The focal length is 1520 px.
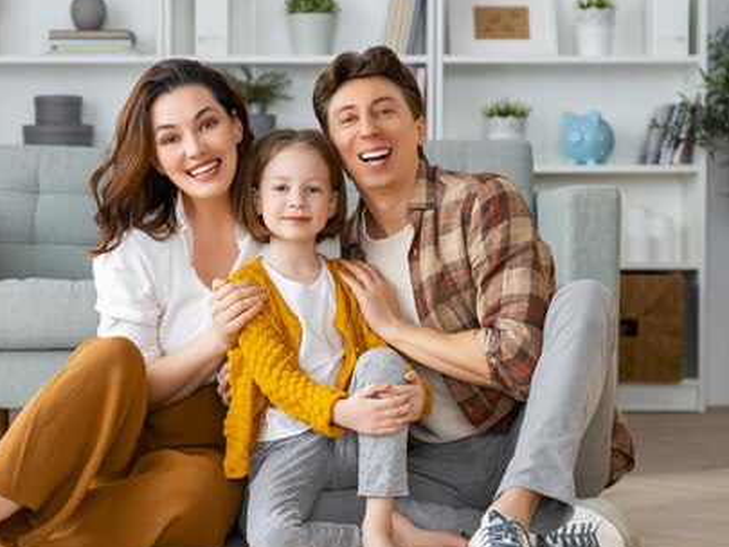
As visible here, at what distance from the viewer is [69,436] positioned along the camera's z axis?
2142mm

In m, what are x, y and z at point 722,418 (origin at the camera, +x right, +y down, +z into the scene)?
(1.09, 0.44, 4.69)

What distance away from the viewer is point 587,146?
16.0 ft

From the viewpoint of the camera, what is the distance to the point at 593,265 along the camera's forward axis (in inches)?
132

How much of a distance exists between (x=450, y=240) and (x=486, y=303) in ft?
0.37

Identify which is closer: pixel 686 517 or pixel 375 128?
pixel 375 128

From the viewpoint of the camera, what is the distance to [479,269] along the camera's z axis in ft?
7.59

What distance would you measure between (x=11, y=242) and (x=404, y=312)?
173 centimetres

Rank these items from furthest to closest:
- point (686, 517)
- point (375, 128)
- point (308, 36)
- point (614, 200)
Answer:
point (308, 36)
point (614, 200)
point (686, 517)
point (375, 128)

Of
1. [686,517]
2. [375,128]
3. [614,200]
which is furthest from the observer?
[614,200]

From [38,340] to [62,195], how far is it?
662mm

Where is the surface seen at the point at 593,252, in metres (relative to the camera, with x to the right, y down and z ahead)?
(0.50, -0.05, 3.34)

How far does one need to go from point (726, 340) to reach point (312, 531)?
3.17m

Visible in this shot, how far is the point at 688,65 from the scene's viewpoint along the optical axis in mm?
5001

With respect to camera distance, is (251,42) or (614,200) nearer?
(614,200)

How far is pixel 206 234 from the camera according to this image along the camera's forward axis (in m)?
2.40

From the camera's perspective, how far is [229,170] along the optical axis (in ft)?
7.64

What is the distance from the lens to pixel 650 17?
4904 mm

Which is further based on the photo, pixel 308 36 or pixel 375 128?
pixel 308 36

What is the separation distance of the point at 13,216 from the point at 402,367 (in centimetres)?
188

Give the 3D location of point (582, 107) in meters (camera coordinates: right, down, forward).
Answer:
(0.72, -0.55, 5.09)

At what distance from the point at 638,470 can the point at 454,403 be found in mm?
1282

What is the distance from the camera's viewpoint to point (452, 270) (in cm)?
233
